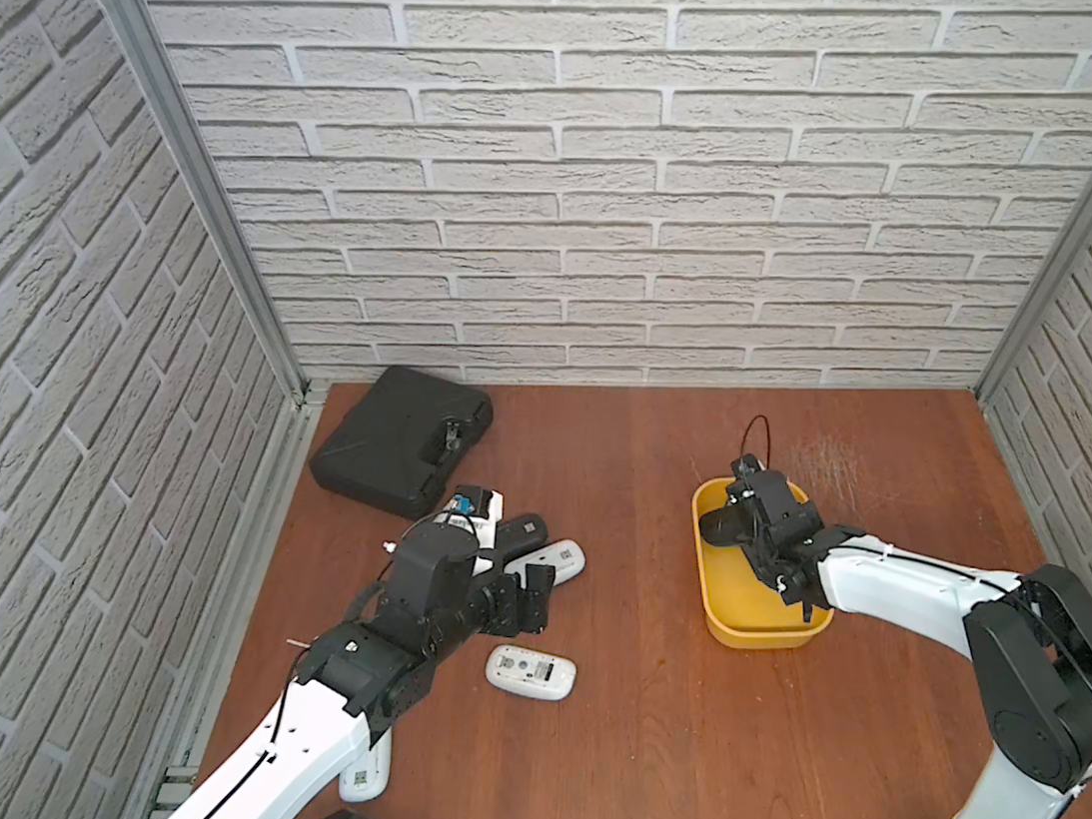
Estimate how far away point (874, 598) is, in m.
0.63
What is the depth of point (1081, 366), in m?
1.03
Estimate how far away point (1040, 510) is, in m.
1.13
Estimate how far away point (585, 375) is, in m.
1.26
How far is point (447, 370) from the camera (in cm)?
124.8
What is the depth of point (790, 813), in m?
0.82
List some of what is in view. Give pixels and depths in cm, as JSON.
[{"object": "white mouse", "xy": [367, 778], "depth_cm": 81.3}, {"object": "black carrying case", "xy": [394, 449], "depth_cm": 107.0}]
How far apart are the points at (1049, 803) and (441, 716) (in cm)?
63.6
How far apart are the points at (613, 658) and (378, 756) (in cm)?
30.1
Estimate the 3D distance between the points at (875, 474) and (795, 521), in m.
0.43
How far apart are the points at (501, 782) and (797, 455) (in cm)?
64.7
